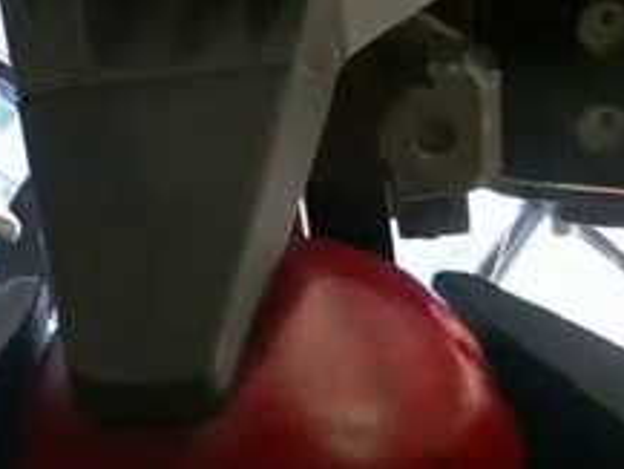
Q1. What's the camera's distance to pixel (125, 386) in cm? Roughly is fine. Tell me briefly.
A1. Maybe 7cm.

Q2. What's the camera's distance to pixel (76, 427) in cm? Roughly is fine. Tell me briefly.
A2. Maybe 8cm.

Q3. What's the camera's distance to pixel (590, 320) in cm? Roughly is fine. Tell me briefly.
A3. Maybe 478cm.

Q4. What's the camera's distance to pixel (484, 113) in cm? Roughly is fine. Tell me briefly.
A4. Maybe 16cm.

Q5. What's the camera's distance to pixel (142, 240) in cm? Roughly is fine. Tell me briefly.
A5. Maybe 8cm.

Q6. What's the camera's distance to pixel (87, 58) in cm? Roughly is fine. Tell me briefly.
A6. Maybe 9cm.

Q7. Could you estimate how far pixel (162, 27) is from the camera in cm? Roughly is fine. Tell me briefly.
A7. About 10cm from the camera.

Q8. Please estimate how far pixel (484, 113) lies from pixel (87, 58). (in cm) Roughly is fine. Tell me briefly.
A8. Around 9cm, point to point.

